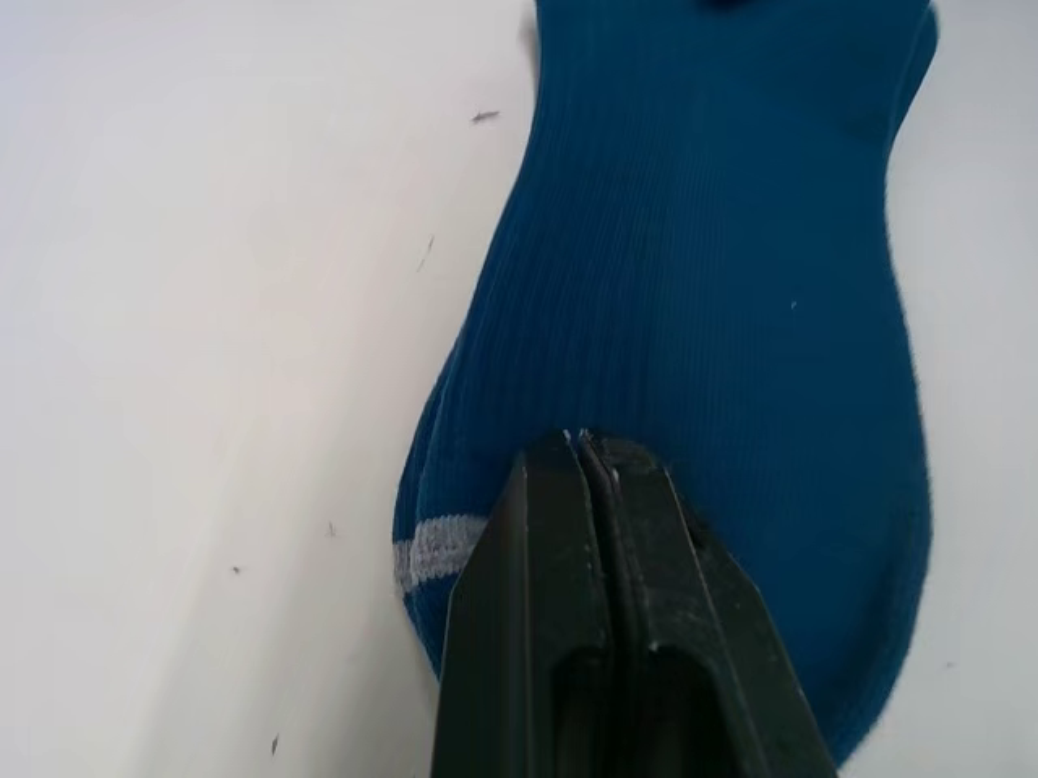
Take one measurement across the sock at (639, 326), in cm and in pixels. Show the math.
True size ≈ 8.2 cm
Edges: (475, 291), (913, 387)
Size in the image = √((913 - 475)² + (387 - 291)²) = 448 px
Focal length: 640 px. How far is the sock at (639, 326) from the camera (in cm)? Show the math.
Depth = focal length · true size / size in the image = 640 · 8.2 / 448 = 11.7 cm
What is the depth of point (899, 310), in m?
0.127
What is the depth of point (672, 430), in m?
0.103
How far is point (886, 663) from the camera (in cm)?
9.1
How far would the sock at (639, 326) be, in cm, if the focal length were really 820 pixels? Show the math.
Depth = focal length · true size / size in the image = 820 · 8.2 / 448 = 15.0 cm
